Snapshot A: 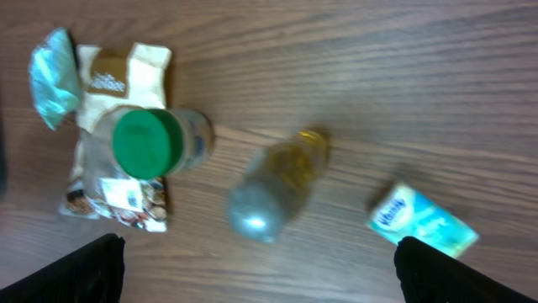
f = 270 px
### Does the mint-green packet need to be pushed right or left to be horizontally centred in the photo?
left

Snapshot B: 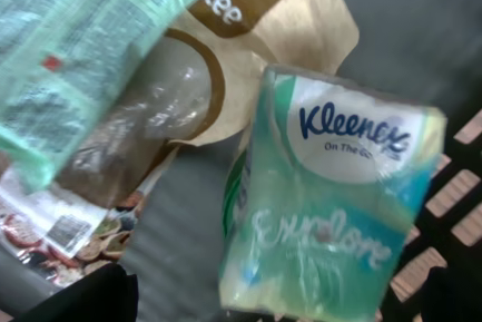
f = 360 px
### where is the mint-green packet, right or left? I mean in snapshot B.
left

